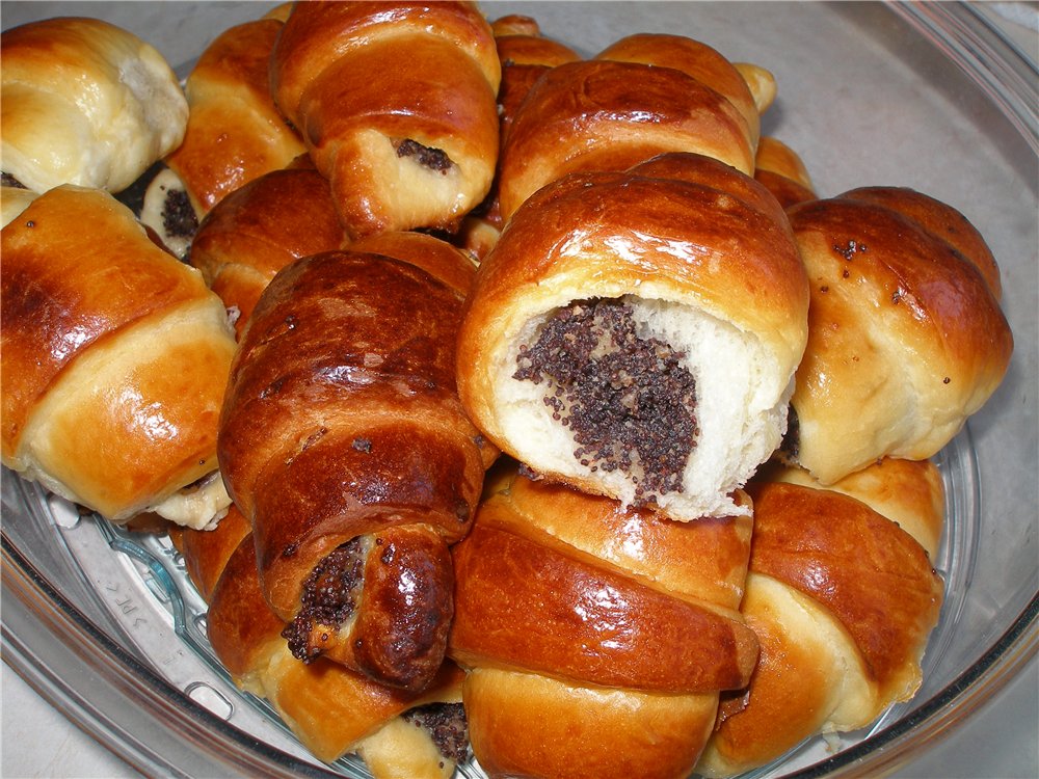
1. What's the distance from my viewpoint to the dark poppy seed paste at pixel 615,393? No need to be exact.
11 inches
